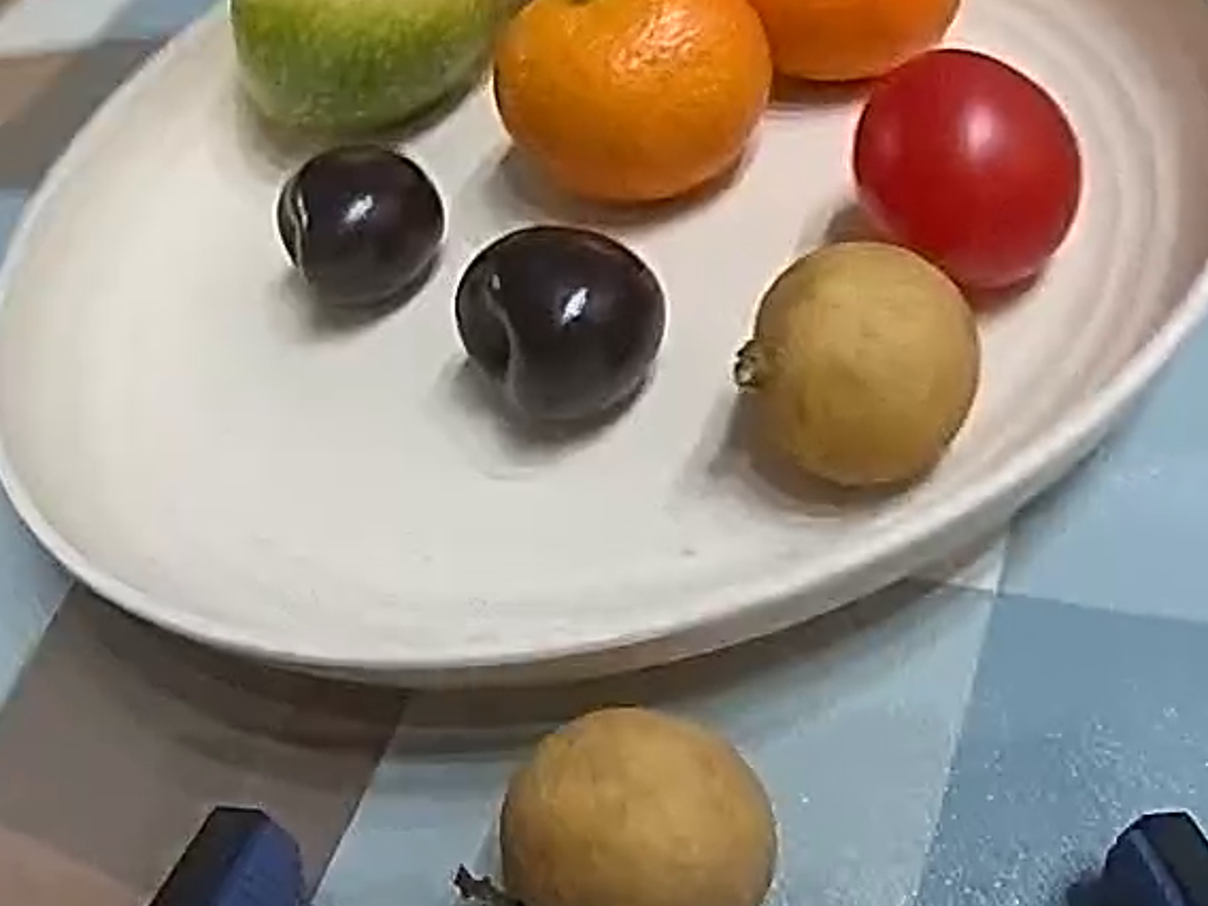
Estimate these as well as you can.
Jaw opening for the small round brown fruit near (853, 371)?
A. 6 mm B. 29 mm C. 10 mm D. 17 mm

B. 29 mm

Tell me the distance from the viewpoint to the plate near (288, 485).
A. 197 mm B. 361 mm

A. 197 mm

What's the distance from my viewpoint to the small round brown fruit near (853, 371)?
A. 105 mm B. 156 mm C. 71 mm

B. 156 mm

